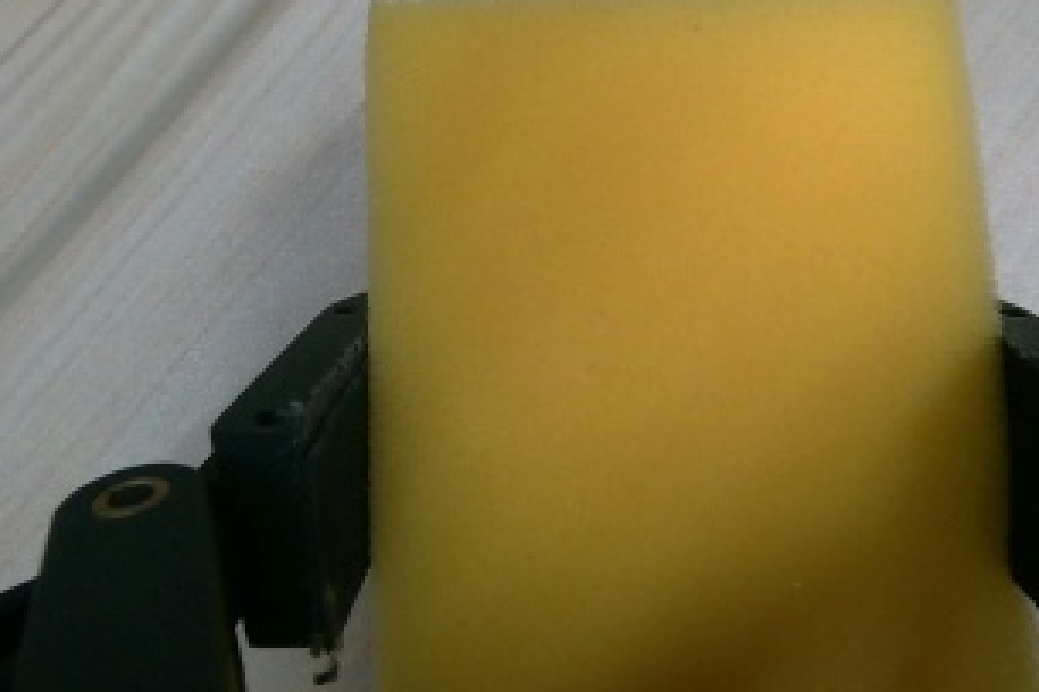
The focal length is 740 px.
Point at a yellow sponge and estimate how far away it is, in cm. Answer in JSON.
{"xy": [672, 335], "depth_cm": 7.5}
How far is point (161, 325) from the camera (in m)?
0.114
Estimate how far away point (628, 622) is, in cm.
7.3
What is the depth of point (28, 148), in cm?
11.6
